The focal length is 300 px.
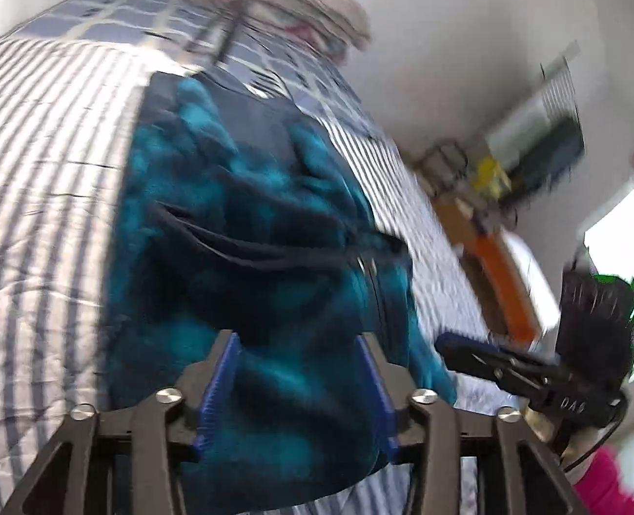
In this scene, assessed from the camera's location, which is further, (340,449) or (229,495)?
(340,449)

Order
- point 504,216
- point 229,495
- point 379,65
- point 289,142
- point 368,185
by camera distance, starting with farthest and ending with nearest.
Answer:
1. point 504,216
2. point 379,65
3. point 368,185
4. point 289,142
5. point 229,495

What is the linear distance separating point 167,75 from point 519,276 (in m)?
1.882

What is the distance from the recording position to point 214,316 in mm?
168

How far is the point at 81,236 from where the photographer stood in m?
0.168

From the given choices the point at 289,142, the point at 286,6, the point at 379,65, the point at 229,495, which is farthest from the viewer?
the point at 379,65

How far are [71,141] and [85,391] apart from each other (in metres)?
0.221

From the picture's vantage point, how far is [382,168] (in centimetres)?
60.2

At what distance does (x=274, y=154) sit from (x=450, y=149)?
6.526ft

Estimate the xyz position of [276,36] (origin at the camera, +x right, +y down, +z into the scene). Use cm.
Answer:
(-12.5, -79.3, 86.4)

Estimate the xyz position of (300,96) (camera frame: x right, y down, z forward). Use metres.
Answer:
(-0.029, -0.347, 0.589)

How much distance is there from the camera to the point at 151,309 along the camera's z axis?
14.8 cm

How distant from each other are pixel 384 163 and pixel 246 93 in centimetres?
36.6

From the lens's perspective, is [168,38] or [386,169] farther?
[386,169]

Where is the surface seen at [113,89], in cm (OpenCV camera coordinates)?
(-23.9, -20.7, 26.1)

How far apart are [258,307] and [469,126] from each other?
2.416 m

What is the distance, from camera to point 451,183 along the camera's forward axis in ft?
6.135

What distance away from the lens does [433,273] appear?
1.557 ft

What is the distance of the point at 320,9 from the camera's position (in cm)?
78.7

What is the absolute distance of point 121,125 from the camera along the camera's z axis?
0.244 metres

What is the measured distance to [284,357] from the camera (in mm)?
172

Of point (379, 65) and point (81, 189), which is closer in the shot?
point (81, 189)
